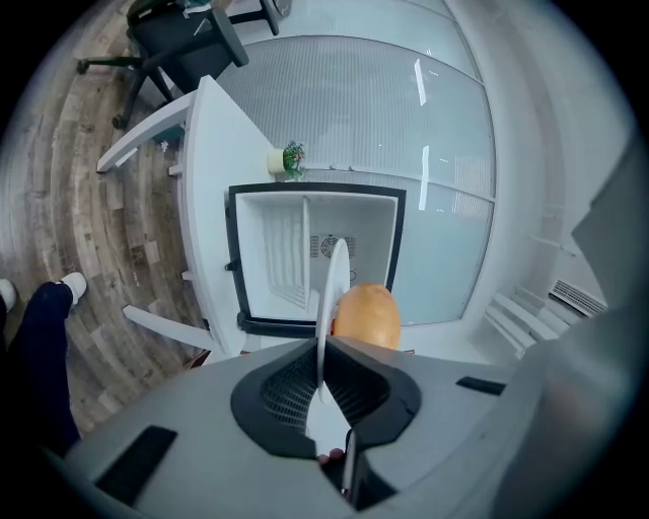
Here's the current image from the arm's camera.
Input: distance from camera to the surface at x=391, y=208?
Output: 0.360 meters, roughly.
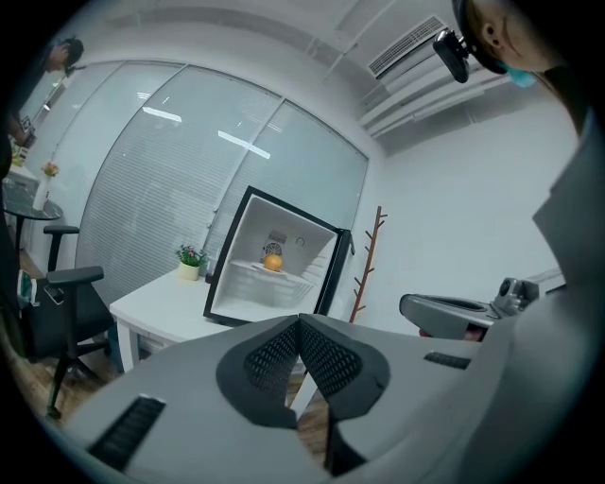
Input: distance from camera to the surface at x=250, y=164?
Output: 0.879 meters, roughly.
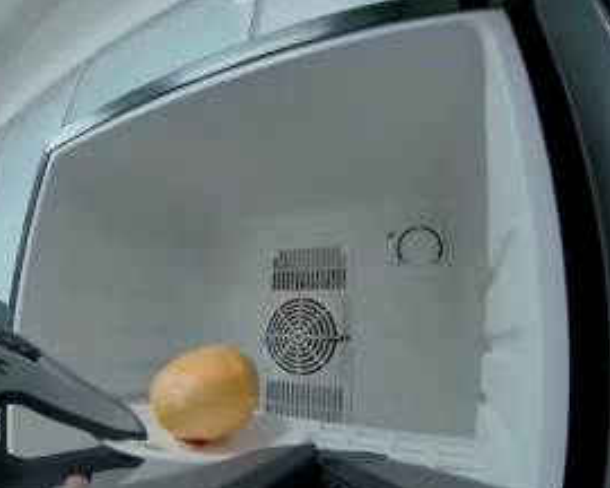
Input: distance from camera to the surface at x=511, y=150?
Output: 0.124 meters, roughly.
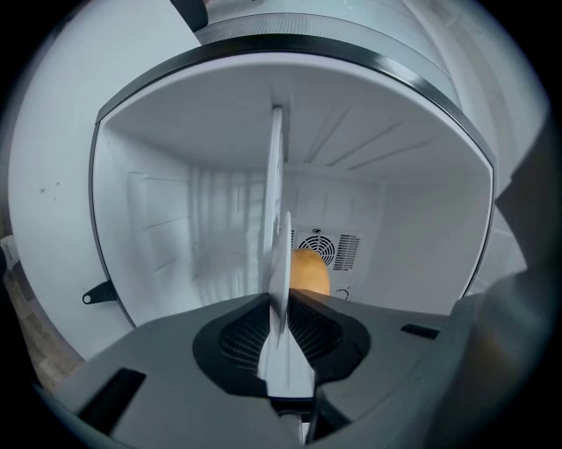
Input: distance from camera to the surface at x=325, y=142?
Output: 0.119 meters, roughly.
